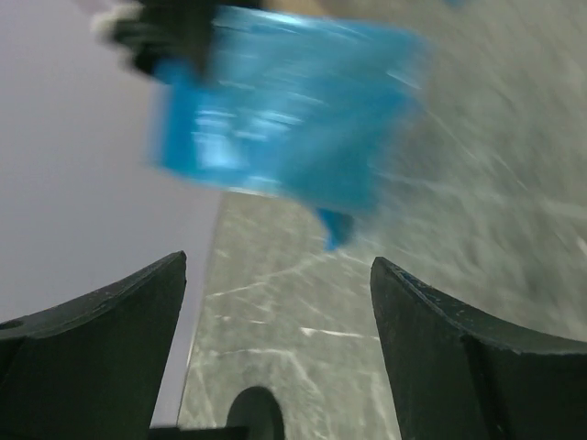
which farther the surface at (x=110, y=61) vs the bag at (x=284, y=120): the surface at (x=110, y=61)
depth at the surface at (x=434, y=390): 3 inches
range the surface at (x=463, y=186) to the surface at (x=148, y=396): 13 inches
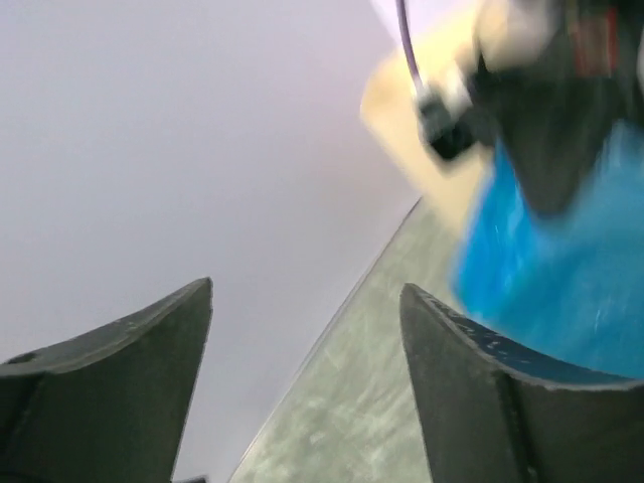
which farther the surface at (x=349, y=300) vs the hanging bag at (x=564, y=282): the surface at (x=349, y=300)
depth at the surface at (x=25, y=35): 18 inches
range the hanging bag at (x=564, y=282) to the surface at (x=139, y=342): 7 inches
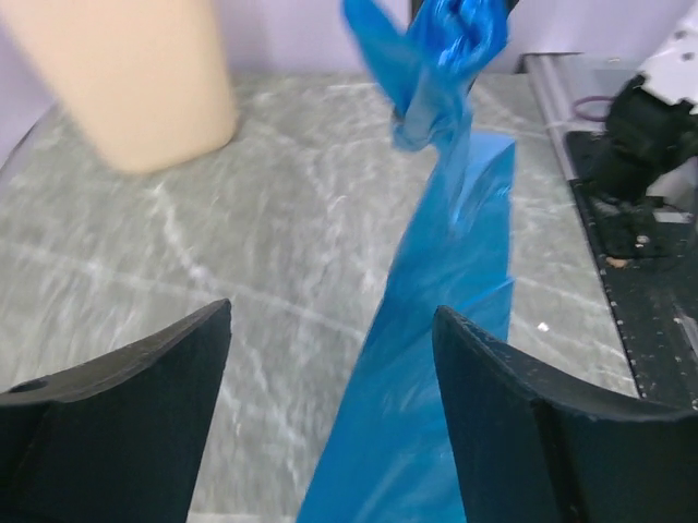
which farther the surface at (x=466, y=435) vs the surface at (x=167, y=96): the surface at (x=167, y=96)
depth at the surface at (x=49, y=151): 22 inches
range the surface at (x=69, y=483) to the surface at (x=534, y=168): 23 inches
